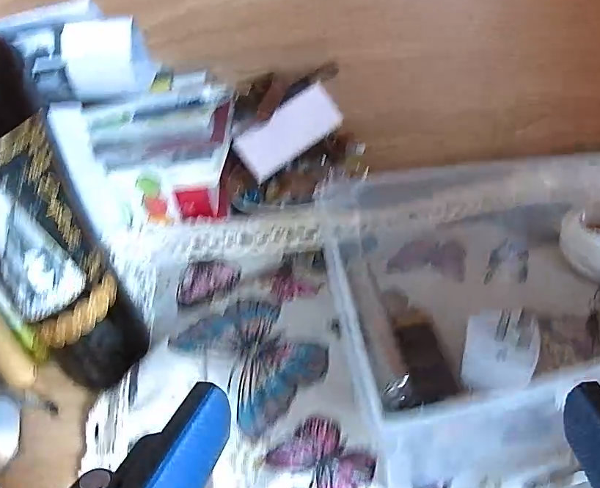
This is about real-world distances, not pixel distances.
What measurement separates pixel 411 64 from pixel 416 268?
0.177 metres

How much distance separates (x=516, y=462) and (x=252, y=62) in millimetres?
328

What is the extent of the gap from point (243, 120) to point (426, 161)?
0.619 feet

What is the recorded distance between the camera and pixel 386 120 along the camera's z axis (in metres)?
0.376

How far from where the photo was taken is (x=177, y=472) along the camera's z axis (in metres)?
0.086

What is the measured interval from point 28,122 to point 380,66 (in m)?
0.272

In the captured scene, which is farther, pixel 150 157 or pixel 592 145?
pixel 592 145

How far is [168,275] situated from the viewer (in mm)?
297

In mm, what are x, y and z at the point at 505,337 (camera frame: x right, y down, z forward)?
(97, 45, 196)

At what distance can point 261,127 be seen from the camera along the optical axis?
29.6cm

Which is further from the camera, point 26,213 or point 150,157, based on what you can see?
point 150,157

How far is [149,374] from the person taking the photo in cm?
24.4

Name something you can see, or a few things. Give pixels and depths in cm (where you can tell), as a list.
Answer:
- clear plastic bin (515, 413)
- white plug adapter (501, 344): 19.4 cm
- dark wine bottle (9, 171)

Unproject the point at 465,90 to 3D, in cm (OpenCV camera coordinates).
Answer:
(14.2, -13.9, 36.4)

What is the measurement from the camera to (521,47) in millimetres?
340

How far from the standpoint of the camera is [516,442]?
16.4cm

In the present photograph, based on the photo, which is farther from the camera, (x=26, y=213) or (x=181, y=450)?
(x=26, y=213)

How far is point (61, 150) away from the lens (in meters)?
0.216
